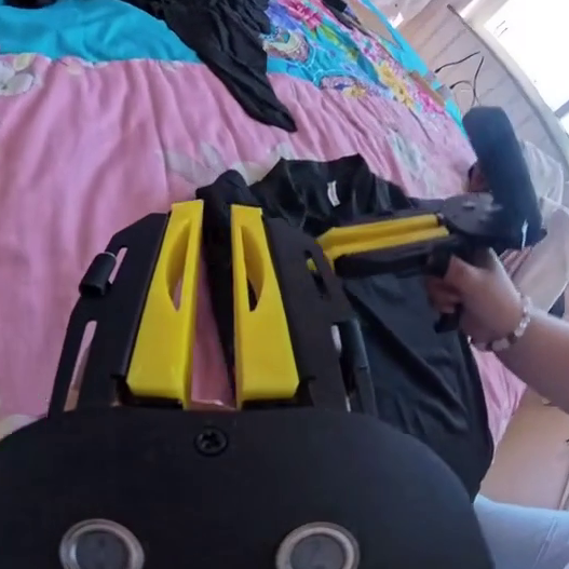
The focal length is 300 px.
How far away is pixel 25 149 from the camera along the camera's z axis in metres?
0.204

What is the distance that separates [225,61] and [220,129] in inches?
6.37

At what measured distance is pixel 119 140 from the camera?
278 millimetres

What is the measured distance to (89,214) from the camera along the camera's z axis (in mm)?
240

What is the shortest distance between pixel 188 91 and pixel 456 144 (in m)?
1.092

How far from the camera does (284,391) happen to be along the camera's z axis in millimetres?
71

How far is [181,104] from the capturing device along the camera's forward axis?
34.1 cm

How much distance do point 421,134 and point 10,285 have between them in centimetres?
102.1

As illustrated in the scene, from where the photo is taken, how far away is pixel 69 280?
219mm

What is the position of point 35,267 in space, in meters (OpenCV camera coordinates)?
(-0.208, -0.002, 0.201)

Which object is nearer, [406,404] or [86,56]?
[86,56]

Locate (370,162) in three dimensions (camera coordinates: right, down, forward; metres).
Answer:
(0.176, -0.227, 0.554)

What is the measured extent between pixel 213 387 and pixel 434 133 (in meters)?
1.052

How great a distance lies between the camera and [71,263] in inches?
8.76

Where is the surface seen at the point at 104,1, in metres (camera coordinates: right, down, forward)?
(-0.291, -0.465, 0.292)

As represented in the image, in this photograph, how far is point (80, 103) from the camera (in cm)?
25.1

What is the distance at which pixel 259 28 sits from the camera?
1.715 ft

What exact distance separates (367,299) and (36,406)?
1.359ft

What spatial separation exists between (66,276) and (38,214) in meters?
0.066

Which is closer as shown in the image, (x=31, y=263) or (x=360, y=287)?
(x=31, y=263)

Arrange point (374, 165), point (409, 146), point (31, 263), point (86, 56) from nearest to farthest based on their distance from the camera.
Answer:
point (31, 263)
point (86, 56)
point (374, 165)
point (409, 146)

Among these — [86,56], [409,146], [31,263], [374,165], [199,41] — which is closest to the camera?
[31,263]
